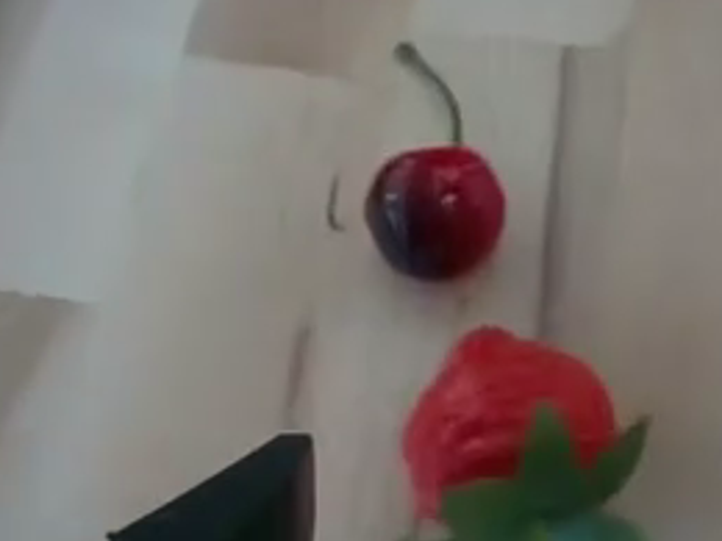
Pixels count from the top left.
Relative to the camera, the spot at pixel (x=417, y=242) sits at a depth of 15 centimetres.
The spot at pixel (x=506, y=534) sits 12 centimetres from the camera.
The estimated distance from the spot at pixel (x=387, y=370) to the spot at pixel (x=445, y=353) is 1 centimetre.
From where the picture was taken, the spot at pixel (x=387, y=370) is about 15 centimetres away.
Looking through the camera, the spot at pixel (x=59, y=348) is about 16 centimetres away.
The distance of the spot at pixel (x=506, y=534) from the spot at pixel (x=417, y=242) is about 5 centimetres.
